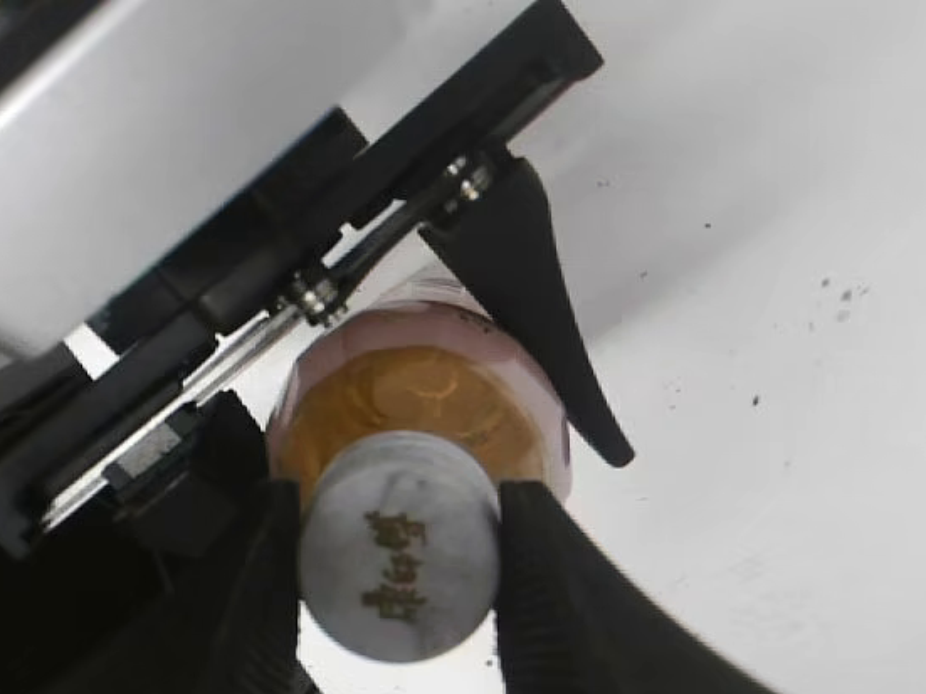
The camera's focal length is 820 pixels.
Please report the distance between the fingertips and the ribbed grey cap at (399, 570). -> That's about 6 millimeters.
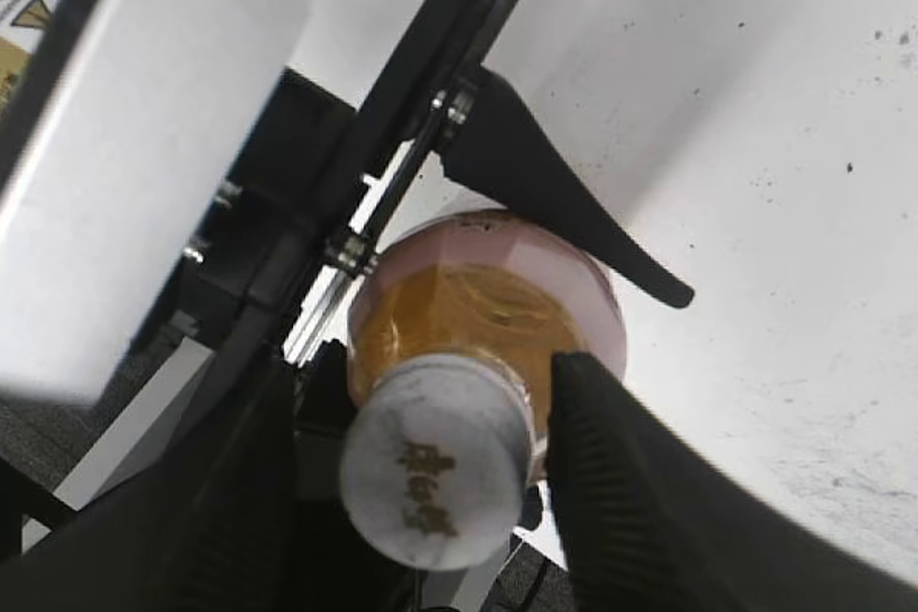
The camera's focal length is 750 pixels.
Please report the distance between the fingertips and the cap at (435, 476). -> That's about 10 millimeters.
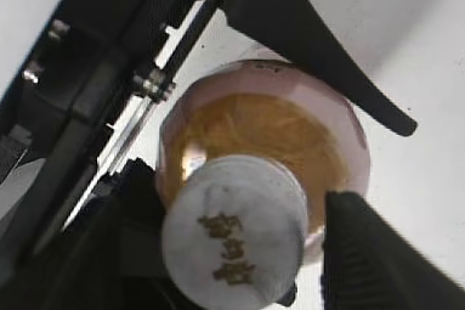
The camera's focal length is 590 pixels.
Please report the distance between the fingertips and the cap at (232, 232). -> That's about 3 millimeters.
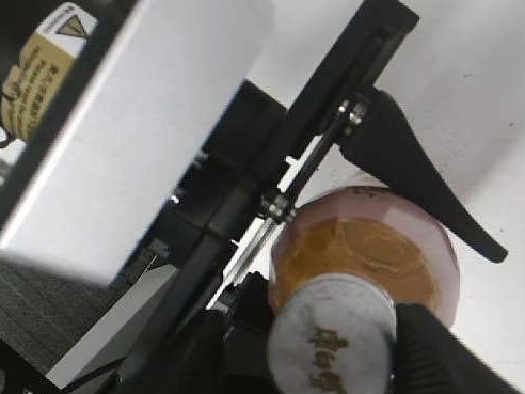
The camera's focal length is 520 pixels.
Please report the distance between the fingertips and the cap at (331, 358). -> That's about 6 millimeters.
